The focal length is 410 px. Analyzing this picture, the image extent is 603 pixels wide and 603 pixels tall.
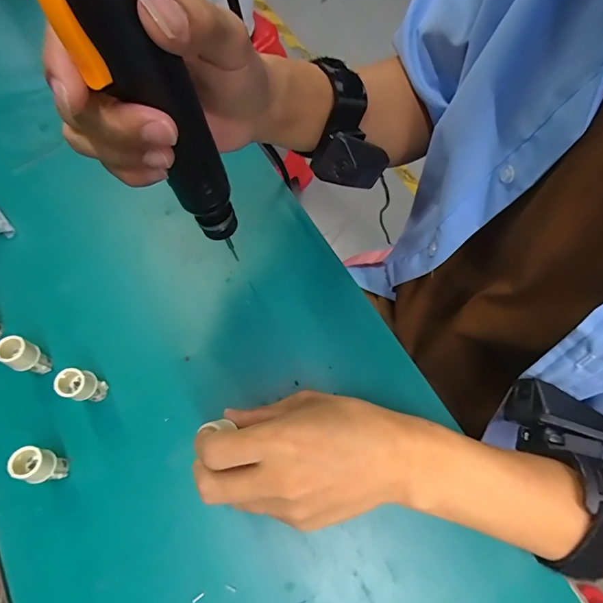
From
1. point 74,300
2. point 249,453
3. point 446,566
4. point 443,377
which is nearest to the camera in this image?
point 249,453

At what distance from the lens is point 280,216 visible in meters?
0.395

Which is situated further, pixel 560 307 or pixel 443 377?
pixel 443 377

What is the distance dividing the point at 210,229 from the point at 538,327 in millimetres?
233

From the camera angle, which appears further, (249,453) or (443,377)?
(443,377)

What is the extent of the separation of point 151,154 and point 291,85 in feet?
0.363

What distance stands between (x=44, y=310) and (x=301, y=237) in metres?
0.234

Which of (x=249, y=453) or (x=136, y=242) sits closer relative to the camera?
(x=249, y=453)

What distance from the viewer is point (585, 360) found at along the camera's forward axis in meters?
0.215

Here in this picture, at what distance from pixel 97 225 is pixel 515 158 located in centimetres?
33.3

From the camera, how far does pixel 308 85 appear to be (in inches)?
10.60

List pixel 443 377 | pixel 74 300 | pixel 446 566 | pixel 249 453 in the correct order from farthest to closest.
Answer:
pixel 443 377 > pixel 74 300 > pixel 446 566 > pixel 249 453

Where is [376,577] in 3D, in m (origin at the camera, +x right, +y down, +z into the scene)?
(0.048, 0.175, 0.251)

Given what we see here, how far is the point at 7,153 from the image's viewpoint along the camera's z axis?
0.403 meters

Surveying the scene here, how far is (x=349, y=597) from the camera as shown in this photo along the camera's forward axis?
0.814ft

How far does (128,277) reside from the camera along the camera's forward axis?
35.6 centimetres

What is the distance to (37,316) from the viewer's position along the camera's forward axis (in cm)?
33.8

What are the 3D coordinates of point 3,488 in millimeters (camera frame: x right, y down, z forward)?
(-205, 129, 279)

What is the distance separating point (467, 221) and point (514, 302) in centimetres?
6.8

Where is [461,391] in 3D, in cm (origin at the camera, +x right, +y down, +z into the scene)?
(14.9, 8.4, 37.1)

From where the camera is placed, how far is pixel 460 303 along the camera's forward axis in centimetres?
34.9

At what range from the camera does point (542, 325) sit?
0.275 metres

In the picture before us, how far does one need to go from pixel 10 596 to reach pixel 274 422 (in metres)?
0.207
